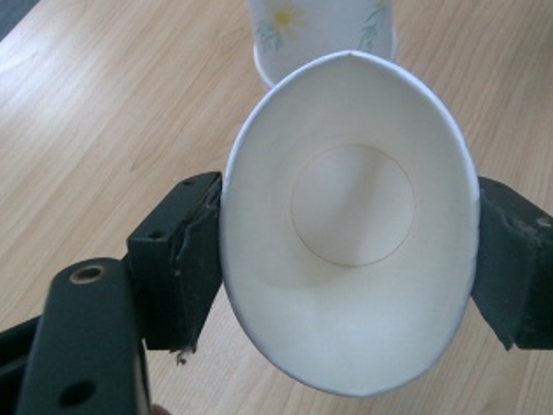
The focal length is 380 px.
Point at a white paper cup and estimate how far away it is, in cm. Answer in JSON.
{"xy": [308, 25], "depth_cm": 14.8}
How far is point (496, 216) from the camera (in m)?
0.083
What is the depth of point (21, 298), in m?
0.268
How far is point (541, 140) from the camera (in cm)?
26.4
